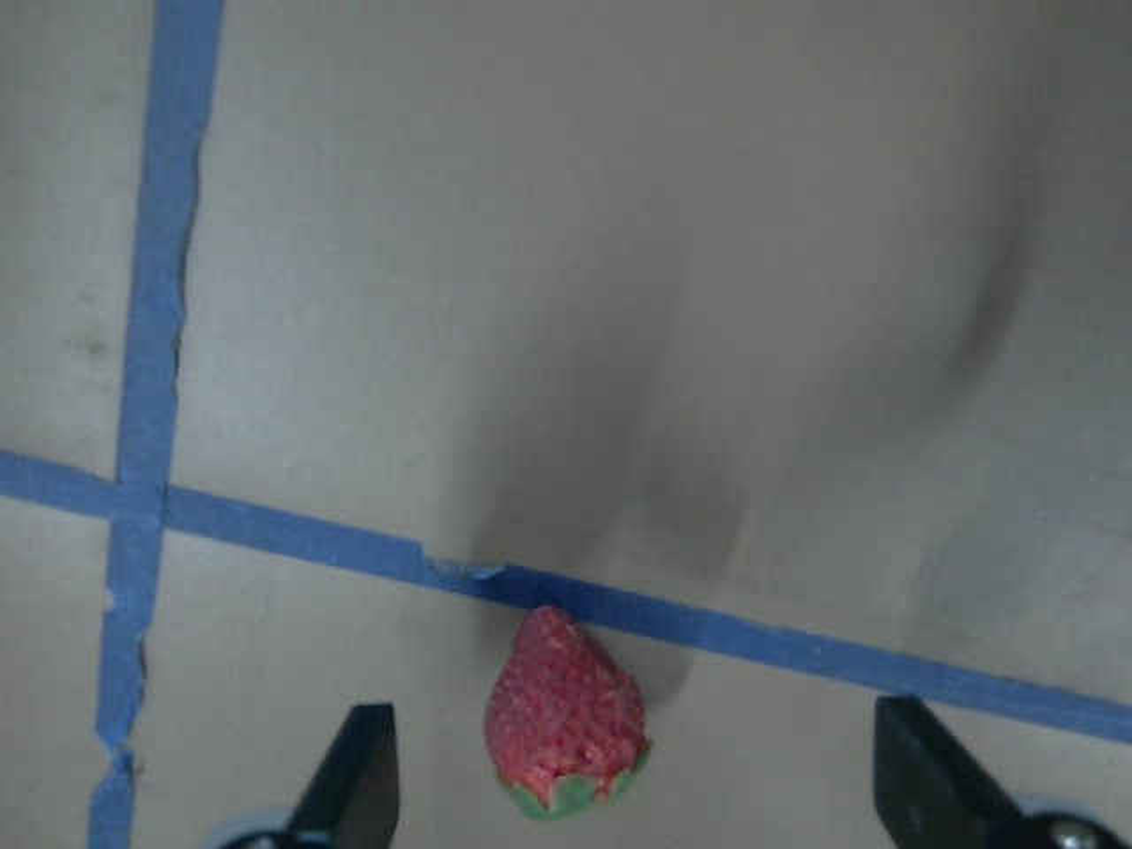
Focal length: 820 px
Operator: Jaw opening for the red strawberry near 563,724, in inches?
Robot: 1.2in
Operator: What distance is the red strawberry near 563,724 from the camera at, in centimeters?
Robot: 14.5cm
